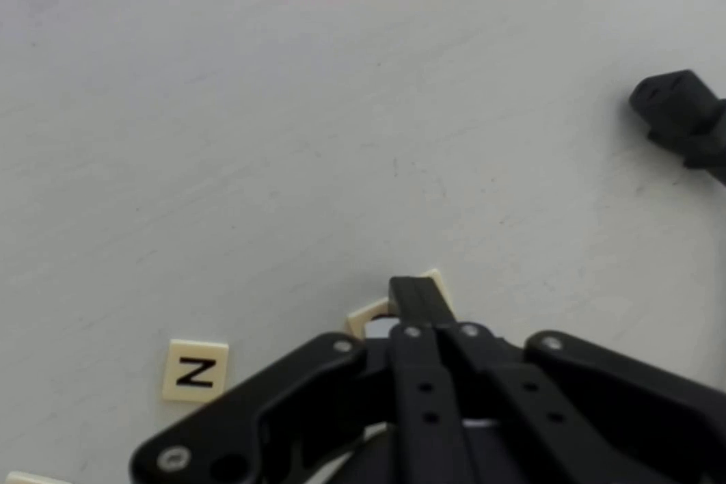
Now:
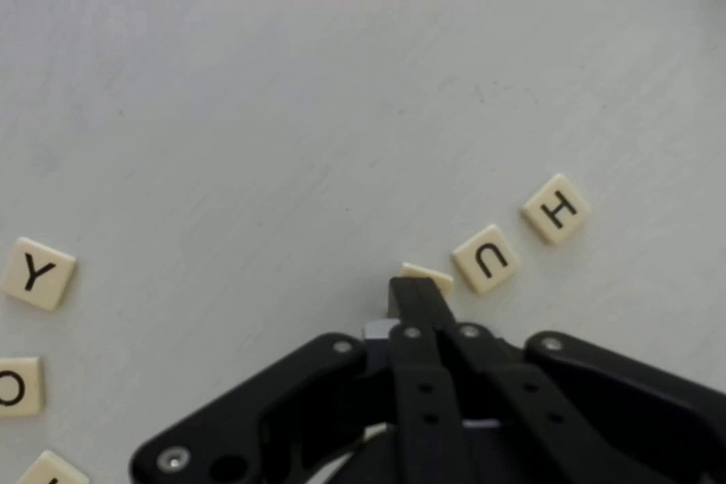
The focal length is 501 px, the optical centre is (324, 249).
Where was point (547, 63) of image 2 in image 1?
[464, 164]
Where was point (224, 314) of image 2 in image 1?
[61, 288]
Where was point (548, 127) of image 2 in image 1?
[448, 221]
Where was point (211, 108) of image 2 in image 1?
[131, 78]
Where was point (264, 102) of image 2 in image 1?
[187, 93]
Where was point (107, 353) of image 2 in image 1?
out of view
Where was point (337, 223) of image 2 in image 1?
[217, 237]
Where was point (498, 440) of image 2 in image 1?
on the gripper
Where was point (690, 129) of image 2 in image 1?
[569, 270]
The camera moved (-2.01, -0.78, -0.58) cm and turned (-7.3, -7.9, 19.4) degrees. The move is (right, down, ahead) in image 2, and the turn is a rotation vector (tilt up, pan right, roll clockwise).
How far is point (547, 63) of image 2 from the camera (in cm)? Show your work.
Same point in image 1: (464, 164)
Lens distortion: small
With the camera's turn undone = (464, 164) rotated by (7.3, 7.9, -19.4) degrees = (496, 34)
Parallax in x = 496 - 547 = -51 px
Pixels from centre = 496 - 324 = 172 px
Depth = (focal length * move right - pixels from centre * move ahead) / parallax = (501 * (-2.01) - 172 * (-0.58)) / (-51) = (-1007.01 - (-99.76)) / (-51) = -907.25 / (-51) = 17.8 cm
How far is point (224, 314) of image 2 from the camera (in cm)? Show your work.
Same point in image 1: (61, 288)
Lens distortion: small
With the camera's turn undone = (61, 288) rotated by (7.3, 7.9, -19.4) degrees = (160, 293)
Parallax in x = 160 - 224 = -64 px
Pixels from centre = 160 - 324 = -164 px
Depth = (focal length * move right - pixels from centre * move ahead) / parallax = (501 * (-2.01) - (-164) * (-0.58)) / (-64) = (-1007.01 - 95.12) / (-64) = -1102.13 / (-64) = 17.2 cm
